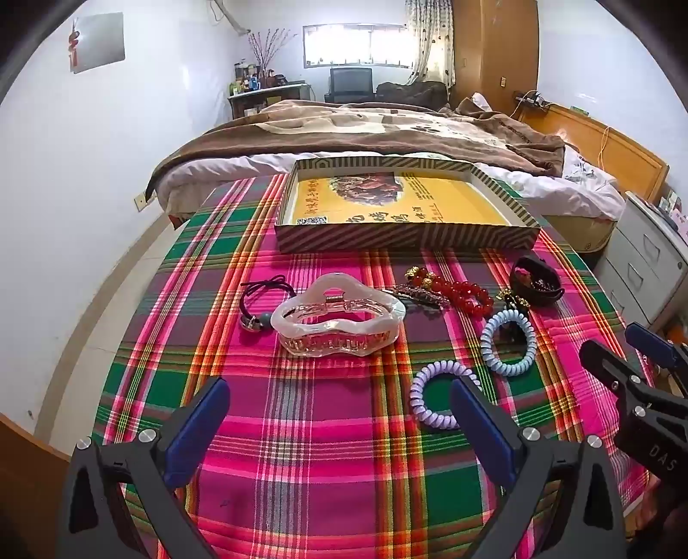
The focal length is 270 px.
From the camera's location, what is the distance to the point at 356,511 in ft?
0.38

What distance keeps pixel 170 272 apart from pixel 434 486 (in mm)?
328

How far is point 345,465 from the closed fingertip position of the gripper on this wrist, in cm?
6.5

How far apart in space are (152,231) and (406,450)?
171.4 cm

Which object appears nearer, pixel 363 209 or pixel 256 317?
pixel 256 317

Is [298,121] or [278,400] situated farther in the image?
[298,121]

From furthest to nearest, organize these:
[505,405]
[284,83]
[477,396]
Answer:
[284,83] > [505,405] > [477,396]

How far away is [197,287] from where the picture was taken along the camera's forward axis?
0.812 feet

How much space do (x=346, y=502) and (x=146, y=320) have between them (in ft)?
0.80

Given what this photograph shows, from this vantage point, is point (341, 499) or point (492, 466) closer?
point (492, 466)

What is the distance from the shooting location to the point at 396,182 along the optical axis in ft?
1.30

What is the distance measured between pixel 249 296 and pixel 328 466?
16.3 cm

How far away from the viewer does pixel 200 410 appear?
79 mm

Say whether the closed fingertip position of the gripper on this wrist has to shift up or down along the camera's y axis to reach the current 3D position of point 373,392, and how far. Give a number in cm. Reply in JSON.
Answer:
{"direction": "down", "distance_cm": 2.7}

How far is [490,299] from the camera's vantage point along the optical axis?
0.22m

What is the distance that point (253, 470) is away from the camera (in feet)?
0.44

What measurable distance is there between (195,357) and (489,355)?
0.767 feet

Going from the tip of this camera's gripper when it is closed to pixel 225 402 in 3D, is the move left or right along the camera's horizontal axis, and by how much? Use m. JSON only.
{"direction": "left", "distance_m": 0.050}

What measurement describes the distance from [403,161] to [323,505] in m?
0.48

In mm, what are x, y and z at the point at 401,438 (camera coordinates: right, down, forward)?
(38, 87, 148)

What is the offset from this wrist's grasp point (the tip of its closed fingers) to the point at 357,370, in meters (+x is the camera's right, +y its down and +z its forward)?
(0.012, 0.014, 0.054)

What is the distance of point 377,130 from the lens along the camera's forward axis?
884mm

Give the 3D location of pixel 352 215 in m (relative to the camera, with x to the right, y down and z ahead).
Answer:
(0.015, -0.107, 0.320)

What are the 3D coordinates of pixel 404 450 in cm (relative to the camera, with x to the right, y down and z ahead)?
(3.9, 9.3, 14.2)

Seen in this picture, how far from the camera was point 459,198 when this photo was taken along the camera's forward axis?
0.36 meters

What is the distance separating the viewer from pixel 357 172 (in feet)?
1.40

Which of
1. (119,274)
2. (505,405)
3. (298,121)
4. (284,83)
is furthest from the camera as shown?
(284,83)
